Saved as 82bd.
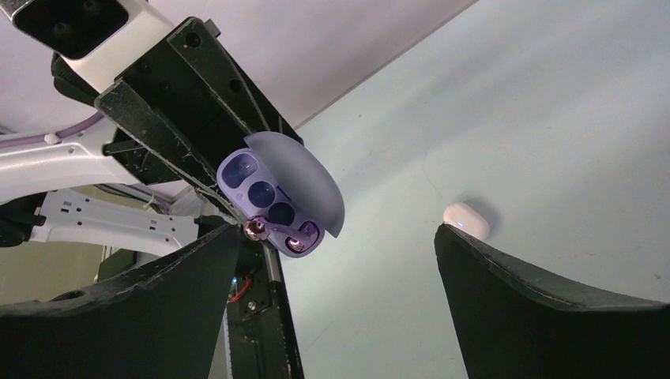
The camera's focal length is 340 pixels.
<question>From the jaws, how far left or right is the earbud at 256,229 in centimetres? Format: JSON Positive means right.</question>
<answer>{"right_cm": -3.9}</answer>
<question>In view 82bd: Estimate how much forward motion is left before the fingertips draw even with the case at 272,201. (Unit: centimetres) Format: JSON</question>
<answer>{"answer_cm": 1.9}</answer>
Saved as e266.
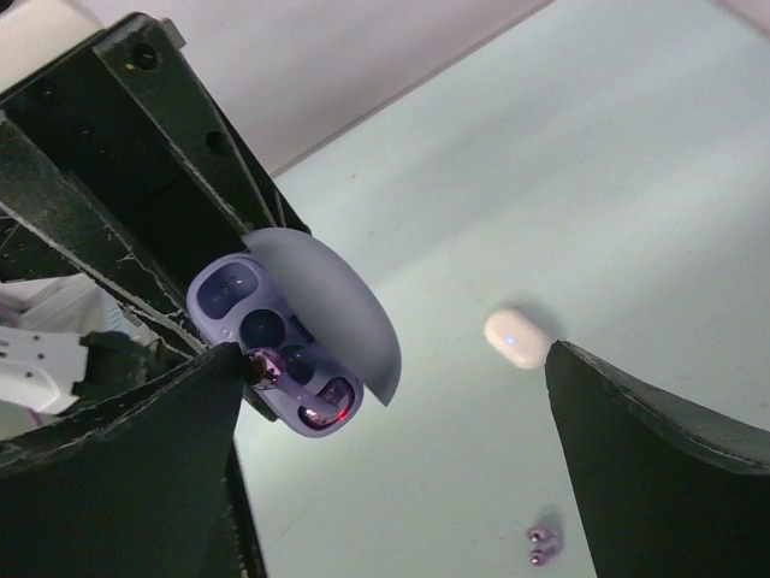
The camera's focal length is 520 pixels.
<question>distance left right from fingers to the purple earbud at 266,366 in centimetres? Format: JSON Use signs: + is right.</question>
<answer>{"right_cm": -3.7}</answer>
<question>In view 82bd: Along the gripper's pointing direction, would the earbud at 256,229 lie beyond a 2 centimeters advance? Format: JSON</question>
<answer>{"answer": false}</answer>
